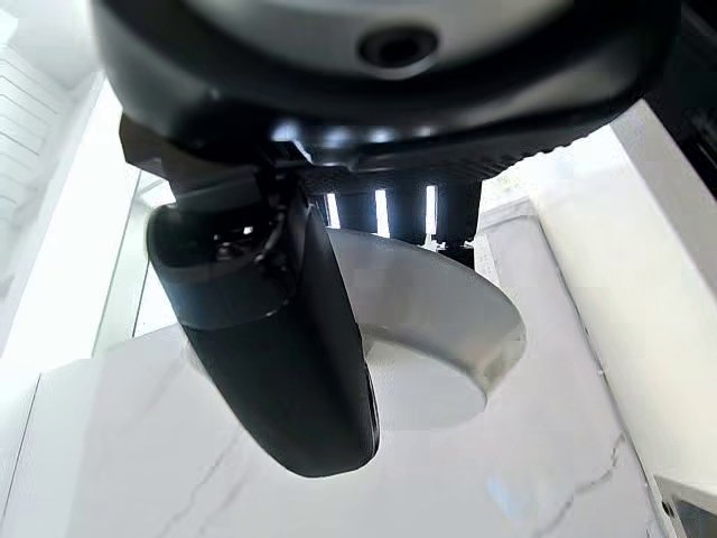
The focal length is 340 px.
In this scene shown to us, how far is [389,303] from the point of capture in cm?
12.3

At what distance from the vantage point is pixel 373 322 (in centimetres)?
12.0

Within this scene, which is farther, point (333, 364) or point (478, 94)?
point (333, 364)

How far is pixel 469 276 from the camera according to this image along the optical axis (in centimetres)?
13.6

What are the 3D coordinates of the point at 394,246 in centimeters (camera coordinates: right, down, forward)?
(1.4, -1.3, 12.9)

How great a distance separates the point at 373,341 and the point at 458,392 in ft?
0.156

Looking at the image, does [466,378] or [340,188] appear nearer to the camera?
[340,188]

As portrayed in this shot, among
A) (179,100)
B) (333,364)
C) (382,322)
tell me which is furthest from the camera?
(382,322)

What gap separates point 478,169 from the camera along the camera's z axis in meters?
0.072

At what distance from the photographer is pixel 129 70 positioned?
45 millimetres

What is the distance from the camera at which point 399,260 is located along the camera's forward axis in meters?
0.128

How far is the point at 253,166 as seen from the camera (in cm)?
5.6

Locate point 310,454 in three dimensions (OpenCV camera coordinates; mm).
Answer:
(-12, 43, 83)

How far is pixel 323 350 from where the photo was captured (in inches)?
2.66

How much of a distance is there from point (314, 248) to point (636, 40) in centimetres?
5.7

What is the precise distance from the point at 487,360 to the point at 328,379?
3.47 inches

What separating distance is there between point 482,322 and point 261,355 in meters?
0.101

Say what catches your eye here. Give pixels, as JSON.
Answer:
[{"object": "plate", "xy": [436, 303]}]
